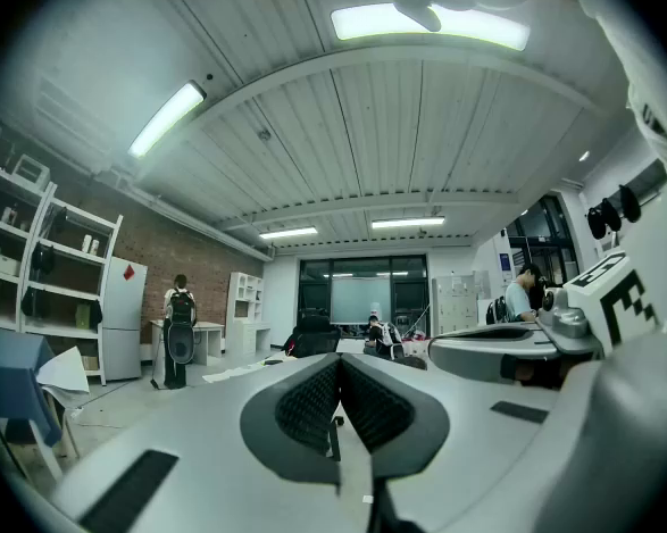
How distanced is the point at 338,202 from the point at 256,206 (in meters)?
1.50

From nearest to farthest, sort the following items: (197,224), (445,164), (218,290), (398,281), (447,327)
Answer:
(445,164) < (197,224) < (447,327) < (218,290) < (398,281)

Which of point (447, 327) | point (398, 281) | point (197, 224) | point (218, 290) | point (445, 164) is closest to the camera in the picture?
point (445, 164)

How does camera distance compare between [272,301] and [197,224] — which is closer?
[197,224]

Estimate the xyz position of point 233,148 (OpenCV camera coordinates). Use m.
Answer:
(-1.185, -1.400, 1.638)

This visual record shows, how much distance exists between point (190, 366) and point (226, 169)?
317.2 centimetres

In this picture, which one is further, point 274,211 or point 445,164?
point 274,211

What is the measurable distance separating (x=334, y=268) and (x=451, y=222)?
314.3 centimetres

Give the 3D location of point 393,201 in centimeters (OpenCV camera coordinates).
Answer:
(91.4, -99.2, 244.4)

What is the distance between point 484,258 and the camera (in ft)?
11.29

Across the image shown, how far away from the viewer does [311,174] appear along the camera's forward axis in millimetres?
2189

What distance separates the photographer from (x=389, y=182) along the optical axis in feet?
7.43

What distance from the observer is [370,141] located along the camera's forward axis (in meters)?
1.63

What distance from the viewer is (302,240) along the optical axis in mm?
4472

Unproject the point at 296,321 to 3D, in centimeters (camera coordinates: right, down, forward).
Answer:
(-100.8, 146.4, 443.4)

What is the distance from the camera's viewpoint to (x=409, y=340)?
349.2 centimetres

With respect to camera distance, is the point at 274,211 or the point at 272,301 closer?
the point at 274,211

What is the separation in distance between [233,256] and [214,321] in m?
1.62

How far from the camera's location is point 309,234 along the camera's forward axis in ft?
13.46

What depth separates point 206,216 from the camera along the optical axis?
10.146 ft

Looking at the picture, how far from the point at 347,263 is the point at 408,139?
3.53 m

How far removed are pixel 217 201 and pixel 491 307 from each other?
4218mm

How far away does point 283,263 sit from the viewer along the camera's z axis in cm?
483.7
